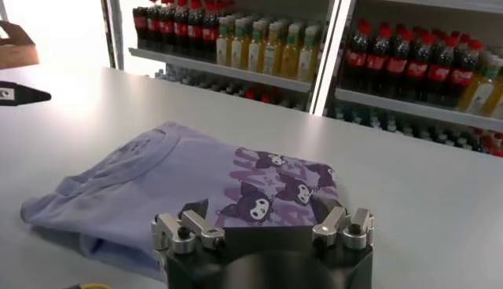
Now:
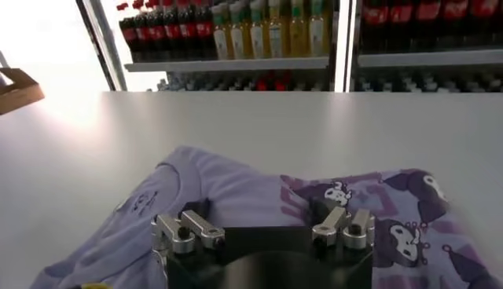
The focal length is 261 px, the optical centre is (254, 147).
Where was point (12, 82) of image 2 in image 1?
[8, 36]
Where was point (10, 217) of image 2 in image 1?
[30, 146]
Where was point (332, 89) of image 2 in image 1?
[309, 112]
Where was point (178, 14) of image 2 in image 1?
[188, 15]
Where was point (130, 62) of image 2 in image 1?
[135, 47]
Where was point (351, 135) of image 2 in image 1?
[297, 143]
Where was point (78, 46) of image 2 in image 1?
[85, 19]
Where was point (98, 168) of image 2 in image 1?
[101, 126]
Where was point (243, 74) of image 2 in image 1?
[235, 82]
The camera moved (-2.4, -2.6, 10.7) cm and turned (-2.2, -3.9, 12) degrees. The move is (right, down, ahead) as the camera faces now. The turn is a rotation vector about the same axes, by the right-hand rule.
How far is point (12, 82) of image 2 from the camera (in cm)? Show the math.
Match in image 1: (8, 36)
Lens distortion: small
Without the rotation = (8, 36) rotated by (2.2, 3.9, -12) degrees = (19, 81)
Parallax in x = 19 - 12 = 7 px, too small to triangulate
Estimated depth: about 210.3 cm
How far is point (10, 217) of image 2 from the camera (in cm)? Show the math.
Match in image 1: (30, 146)
Lens distortion: small
Without the rotation = (30, 146) rotated by (2.2, 3.9, -12) degrees = (63, 179)
Parallax in x = 63 - 10 = 53 px
Pixels from centre = 63 - 254 = -191 px
Depth = (focal length * move right - pixels from centre * move ahead) / parallax = (261 * (-2.4) - (-191) * 10.7) / 53 = (-626.4 - (-2043.7)) / 53 = 1417.3 / 53 = 26.7 cm
